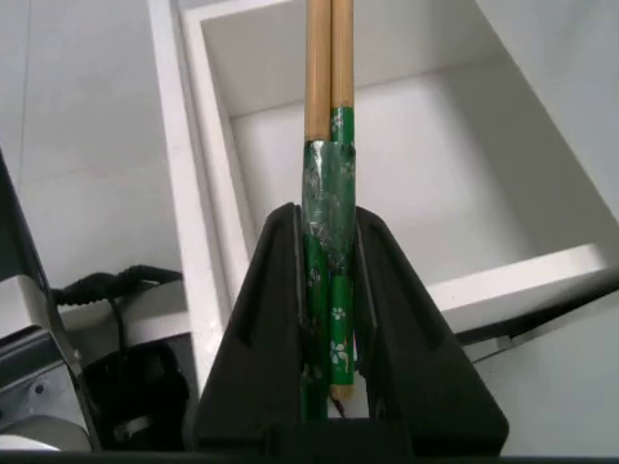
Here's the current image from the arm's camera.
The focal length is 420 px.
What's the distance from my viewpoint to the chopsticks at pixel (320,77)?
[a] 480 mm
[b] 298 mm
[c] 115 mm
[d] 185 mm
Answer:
c
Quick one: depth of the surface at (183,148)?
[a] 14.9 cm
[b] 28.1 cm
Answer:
b
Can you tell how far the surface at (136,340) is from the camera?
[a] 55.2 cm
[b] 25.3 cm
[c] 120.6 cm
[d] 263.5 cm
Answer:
a
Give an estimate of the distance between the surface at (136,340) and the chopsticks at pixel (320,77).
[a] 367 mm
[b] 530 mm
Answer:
b
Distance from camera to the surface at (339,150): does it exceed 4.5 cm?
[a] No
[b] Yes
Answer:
b
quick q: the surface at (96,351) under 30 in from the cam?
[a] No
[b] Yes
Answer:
b
